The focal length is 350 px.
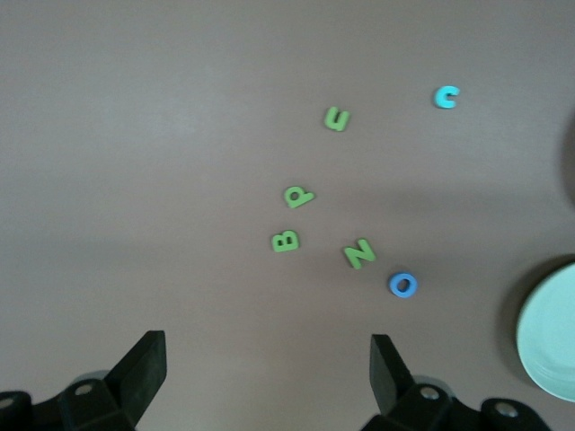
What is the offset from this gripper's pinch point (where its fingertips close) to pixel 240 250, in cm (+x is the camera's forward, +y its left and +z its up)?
(28.6, 5.4, 2.3)

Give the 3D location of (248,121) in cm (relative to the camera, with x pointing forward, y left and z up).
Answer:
(42.0, 5.1, 11.8)

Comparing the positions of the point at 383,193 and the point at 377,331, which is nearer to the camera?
the point at 383,193

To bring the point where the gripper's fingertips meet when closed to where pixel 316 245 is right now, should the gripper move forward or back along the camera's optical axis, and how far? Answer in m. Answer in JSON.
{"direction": "forward", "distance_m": 0.282}

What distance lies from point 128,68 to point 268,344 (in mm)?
391

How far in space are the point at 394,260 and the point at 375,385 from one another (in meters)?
0.33

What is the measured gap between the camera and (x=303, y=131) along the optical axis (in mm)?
420

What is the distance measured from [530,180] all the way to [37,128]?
61.2cm

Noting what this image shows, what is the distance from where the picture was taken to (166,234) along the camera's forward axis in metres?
0.45

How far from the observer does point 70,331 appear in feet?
1.57

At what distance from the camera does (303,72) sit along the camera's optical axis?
407mm

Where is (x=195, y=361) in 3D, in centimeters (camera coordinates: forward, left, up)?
(48.3, 13.2, -19.8)

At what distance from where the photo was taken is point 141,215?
0.45 meters

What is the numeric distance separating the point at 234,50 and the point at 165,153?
147mm

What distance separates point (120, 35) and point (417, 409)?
47.1 centimetres

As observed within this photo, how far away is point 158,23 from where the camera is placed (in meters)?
0.40

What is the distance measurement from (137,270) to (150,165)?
0.14 metres

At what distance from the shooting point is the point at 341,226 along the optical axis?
44.1 cm

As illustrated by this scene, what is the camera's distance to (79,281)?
46.5cm

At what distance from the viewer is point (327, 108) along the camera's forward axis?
41.4 cm

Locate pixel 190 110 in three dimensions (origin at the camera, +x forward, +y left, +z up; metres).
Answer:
(0.419, 0.120, 0.131)

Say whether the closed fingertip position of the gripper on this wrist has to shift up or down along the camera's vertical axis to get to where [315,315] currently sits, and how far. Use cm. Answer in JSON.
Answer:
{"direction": "down", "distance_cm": 6.6}

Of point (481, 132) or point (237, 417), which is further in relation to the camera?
point (237, 417)

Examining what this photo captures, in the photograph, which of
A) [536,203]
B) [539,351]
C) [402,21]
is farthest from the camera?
[539,351]

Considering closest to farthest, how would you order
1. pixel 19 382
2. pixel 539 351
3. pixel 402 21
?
pixel 402 21 → pixel 539 351 → pixel 19 382

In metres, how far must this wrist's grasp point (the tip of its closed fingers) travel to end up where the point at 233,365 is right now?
0.35
